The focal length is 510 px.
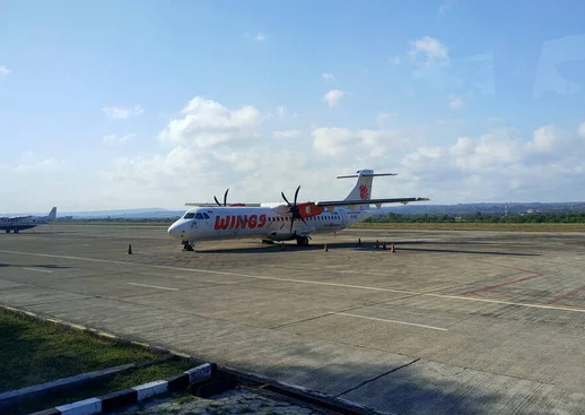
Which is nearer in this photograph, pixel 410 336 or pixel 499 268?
pixel 410 336

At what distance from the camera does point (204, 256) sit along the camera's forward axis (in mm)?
28178

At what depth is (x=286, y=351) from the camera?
8.90 meters

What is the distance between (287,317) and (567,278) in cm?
1213

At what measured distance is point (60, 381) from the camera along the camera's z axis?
6655 millimetres

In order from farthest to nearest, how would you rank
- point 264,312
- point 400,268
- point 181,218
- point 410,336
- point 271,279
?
point 181,218
point 400,268
point 271,279
point 264,312
point 410,336

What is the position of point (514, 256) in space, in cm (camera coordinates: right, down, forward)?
(1188, 261, 2765)

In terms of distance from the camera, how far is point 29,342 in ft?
29.8

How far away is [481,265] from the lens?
76.5 feet

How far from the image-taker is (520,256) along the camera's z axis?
2754 centimetres

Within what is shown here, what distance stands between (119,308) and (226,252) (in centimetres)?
1783

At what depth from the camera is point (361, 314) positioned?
12047mm

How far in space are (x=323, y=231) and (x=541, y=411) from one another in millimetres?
32143

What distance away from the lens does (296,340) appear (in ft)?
31.5

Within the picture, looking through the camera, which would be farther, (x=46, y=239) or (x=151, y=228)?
(x=151, y=228)

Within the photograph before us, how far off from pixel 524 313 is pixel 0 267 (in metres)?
22.0

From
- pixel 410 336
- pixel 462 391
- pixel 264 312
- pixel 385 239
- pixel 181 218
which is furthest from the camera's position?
pixel 385 239

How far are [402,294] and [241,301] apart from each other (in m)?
4.78

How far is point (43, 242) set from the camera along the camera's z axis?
142 feet

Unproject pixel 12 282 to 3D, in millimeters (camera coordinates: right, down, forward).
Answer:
(-10126, 2707, 18088)

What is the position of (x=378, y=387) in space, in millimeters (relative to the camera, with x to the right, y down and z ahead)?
(1196, 2493, 7122)

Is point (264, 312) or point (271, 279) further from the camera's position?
point (271, 279)

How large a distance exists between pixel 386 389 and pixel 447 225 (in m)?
71.7
